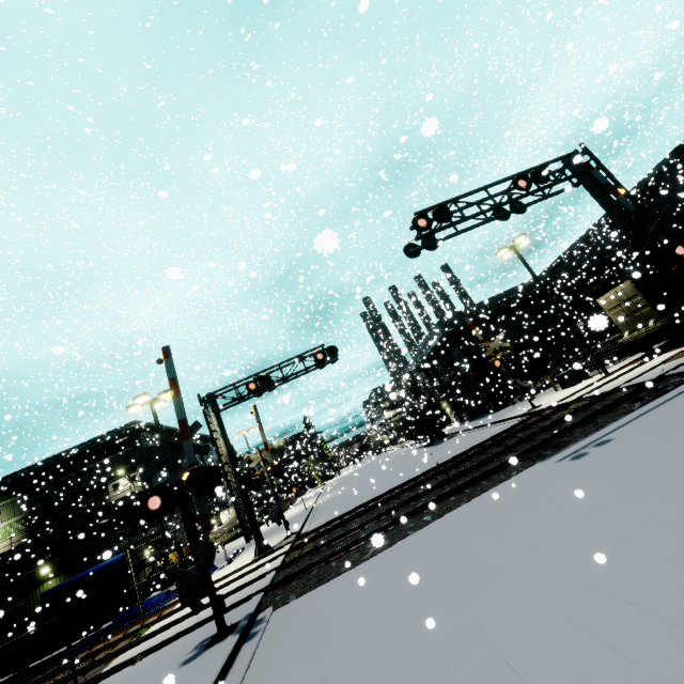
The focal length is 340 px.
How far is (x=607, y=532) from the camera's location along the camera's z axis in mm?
5008

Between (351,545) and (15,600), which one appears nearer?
(351,545)

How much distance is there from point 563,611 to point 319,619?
5.01 metres

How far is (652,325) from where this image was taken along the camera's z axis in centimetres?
1806

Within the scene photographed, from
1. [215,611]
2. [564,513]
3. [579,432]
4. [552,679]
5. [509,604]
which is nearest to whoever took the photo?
[552,679]

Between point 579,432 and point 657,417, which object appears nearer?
point 657,417

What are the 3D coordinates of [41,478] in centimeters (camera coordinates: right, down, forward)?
(-2928, 1326, 3328)

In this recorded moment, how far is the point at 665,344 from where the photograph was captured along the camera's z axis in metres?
19.9

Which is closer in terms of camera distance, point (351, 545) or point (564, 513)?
point (564, 513)

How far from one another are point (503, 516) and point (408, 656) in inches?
162

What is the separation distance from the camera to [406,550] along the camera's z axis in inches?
330

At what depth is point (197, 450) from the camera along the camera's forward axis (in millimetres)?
9430

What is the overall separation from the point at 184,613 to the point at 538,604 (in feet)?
43.7

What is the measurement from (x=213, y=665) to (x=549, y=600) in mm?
6198

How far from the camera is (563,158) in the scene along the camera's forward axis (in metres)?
13.2

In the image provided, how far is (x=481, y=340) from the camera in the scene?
22.5 m

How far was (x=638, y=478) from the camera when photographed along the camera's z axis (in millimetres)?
6211

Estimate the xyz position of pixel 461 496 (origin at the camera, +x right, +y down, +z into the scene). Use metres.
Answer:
(3.65, 4.73, 10.47)

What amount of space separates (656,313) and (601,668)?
21165 millimetres

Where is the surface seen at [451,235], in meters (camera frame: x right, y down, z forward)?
(4.11, -3.99, 12.84)

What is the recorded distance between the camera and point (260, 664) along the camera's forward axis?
6320mm

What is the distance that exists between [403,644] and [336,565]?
5.42m

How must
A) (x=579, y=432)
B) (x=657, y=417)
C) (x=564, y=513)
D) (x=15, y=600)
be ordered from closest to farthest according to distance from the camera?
(x=564, y=513) → (x=657, y=417) → (x=579, y=432) → (x=15, y=600)
